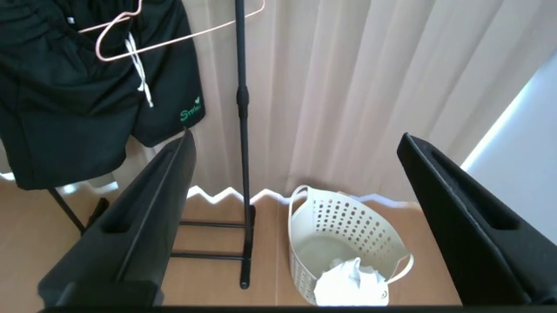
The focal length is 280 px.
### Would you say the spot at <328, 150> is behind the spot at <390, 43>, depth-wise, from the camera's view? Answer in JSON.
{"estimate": true}

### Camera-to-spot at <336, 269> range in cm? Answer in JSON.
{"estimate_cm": 91}

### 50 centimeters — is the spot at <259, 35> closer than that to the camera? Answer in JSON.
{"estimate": false}

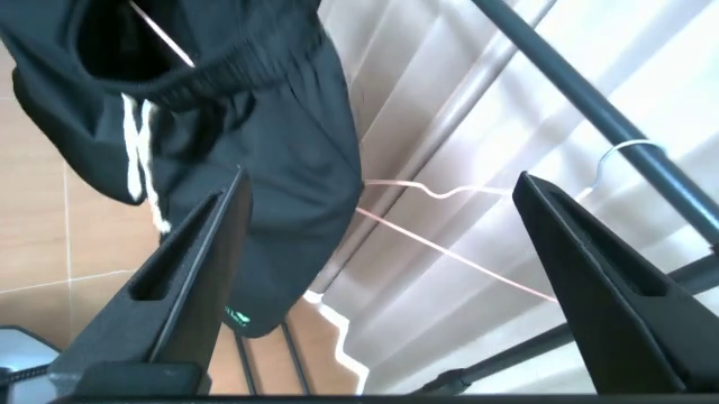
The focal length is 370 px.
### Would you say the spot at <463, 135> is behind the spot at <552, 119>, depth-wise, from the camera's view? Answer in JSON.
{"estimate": true}

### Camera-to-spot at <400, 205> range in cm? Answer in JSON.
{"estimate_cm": 99}

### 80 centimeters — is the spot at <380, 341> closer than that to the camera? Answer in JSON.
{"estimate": false}

